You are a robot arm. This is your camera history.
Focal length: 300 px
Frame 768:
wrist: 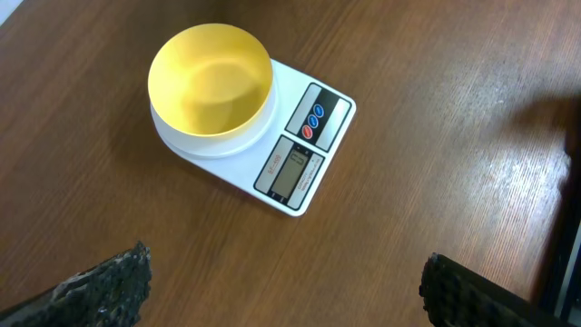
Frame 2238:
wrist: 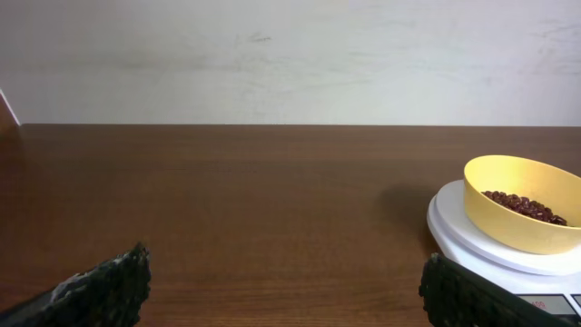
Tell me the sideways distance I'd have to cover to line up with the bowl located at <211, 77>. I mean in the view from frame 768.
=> 3.5 inches left, more or less.
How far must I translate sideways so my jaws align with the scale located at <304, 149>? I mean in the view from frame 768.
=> 0.6 inches right, more or less.
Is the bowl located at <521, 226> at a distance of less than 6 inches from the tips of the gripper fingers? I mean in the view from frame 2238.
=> no
